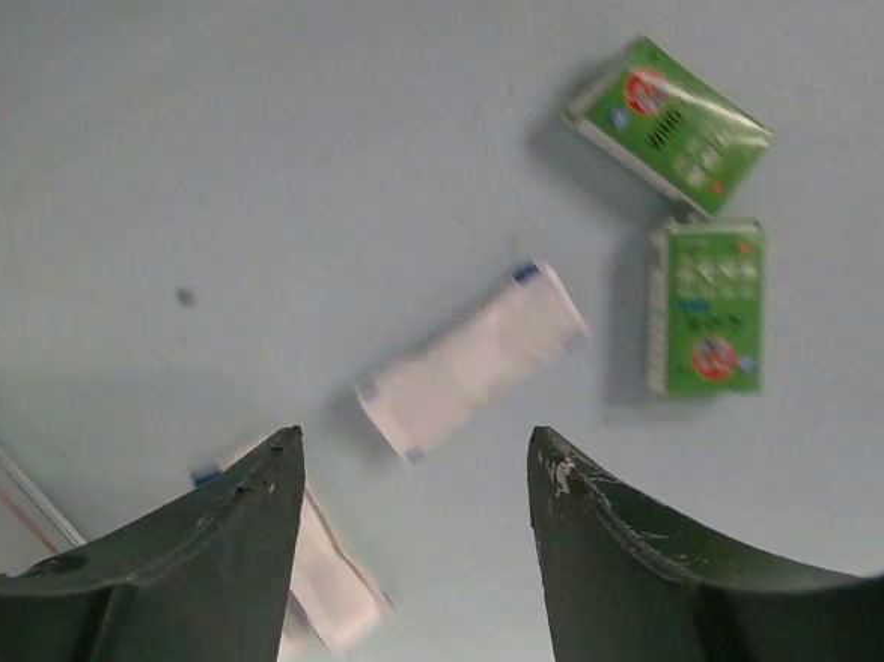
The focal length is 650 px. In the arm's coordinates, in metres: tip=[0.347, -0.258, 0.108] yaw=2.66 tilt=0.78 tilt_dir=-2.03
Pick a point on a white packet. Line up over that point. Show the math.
White packet: at (422, 397)
Going straight down, the gripper lands at: (421, 391)
Gap right in the picture ≈ 0.001 m
Gap up in the picture ≈ -0.003 m
Picture right, in the arm's axes = (cos(yaw), sin(yaw)) = (cos(2.66), sin(2.66)) = (-0.886, 0.463)
Picture up, in the arm's axes = (-sin(yaw), cos(yaw)) = (-0.463, -0.886)
Move = gap right × picture right + gap up × picture up = 0.001 × (-0.886, 0.463) + (-0.003) × (-0.463, -0.886) = (0.001, 0.003) m
New position = tip + move = (0.347, -0.258) + (0.001, 0.003) = (0.348, -0.255) m
Length of the move = √(0.001² + 0.003²) = 0.003 m
Lined up before the move (within 0.02 m)? 0.003 < 0.02, so yes
